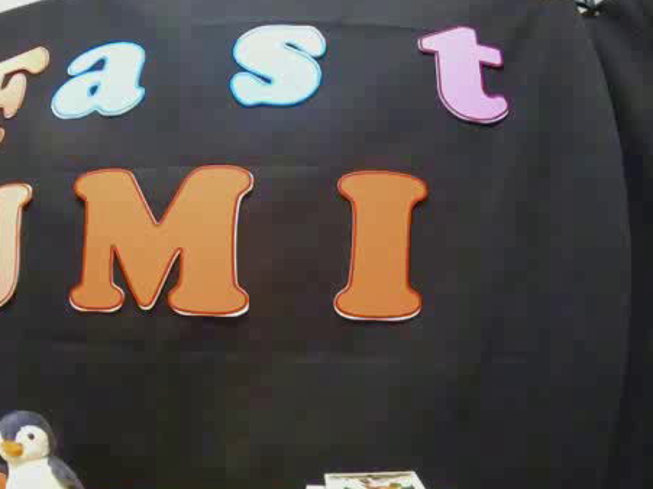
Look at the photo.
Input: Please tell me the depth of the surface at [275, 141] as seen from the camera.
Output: 35.2 in
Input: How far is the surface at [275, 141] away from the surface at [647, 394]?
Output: 37.4 in
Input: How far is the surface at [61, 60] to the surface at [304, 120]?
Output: 25.4 in
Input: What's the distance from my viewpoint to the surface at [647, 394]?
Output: 30.4 in
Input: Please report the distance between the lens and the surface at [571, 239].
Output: 34.1 in
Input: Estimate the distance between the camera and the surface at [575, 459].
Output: 30.5 in
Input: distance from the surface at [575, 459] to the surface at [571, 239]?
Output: 20.2 in
